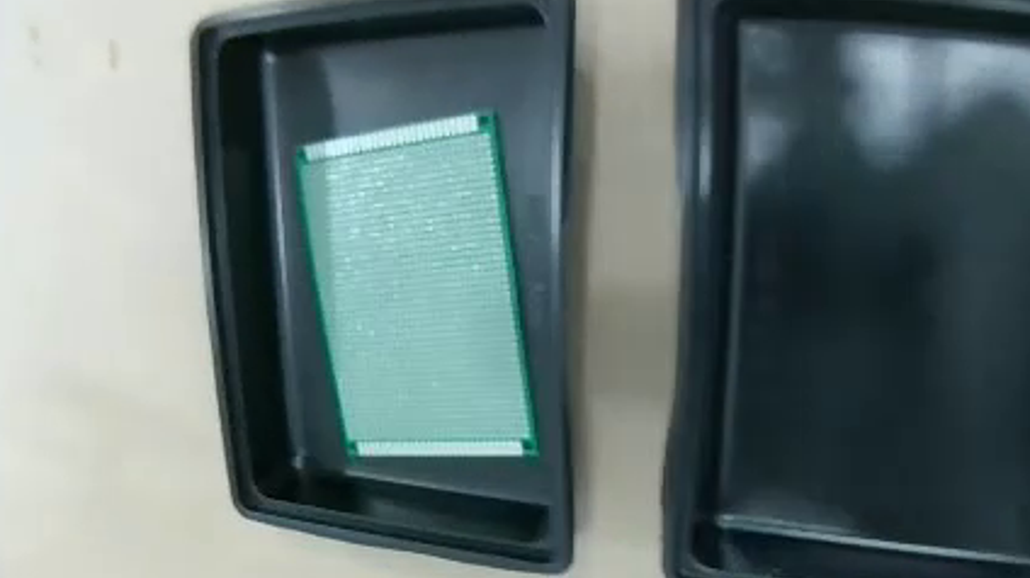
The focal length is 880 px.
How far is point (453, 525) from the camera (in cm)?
30.8
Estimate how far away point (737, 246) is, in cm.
26.3
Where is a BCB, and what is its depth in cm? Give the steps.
Location: (416, 282)
Edge pixels: (394, 126), (438, 456)
Apparent size = √((438 − 394)² + (456 − 126)²) = 333 px
Real size ≈ 12.1 cm
Distance = focal length × real size / apparent size = 880 × 12.1 / 333 = 32.0 cm
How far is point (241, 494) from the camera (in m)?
0.33
